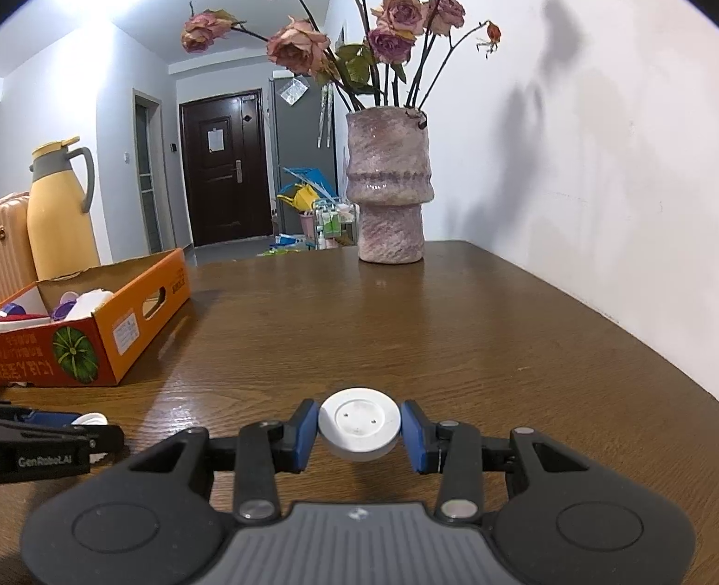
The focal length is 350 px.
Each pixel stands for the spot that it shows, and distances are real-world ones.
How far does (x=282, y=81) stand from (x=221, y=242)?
8.670ft

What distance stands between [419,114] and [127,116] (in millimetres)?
3522

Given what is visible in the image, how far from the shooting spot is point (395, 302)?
1.300 feet

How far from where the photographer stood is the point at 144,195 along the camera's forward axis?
323.9cm

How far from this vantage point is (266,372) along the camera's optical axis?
0.272m

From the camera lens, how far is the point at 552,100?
1.209ft

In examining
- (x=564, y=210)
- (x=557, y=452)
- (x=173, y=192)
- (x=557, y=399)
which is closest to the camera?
(x=557, y=452)

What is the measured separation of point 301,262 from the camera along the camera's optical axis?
0.578m

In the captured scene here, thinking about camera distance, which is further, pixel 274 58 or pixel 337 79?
pixel 337 79

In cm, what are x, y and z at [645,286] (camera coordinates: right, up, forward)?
(30.2, 1.5, 27.4)

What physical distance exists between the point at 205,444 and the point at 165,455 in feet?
0.038

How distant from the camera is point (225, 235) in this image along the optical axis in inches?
180.99

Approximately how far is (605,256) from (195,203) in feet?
16.263

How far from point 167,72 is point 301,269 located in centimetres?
482.1

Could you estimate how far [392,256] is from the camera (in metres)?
0.531

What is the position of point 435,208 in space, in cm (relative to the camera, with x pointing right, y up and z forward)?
(19.8, 22.2, 87.5)

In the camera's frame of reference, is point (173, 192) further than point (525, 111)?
Yes

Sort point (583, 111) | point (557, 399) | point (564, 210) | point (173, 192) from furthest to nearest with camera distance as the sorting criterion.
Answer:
point (173, 192)
point (564, 210)
point (583, 111)
point (557, 399)

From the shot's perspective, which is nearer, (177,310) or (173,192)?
(177,310)

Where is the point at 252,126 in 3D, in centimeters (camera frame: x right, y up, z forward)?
(-144.9, 229.1, 418.7)

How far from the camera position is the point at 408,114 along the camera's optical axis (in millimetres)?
446

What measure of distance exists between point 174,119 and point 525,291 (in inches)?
199.30

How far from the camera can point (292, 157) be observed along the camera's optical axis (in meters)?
2.870
